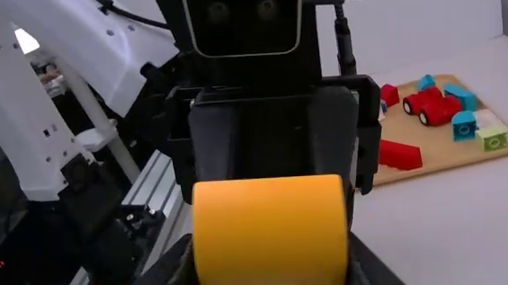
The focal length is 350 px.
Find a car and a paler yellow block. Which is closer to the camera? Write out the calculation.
Car: at (413, 104), depth ≈ 59.4 cm
Paler yellow block: at (271, 236), depth ≈ 7.3 cm
Comparison: 7.3 < 59.4
Closer: paler yellow block
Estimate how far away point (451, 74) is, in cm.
69.3
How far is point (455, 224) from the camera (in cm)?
39.9
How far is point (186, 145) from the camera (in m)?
0.167
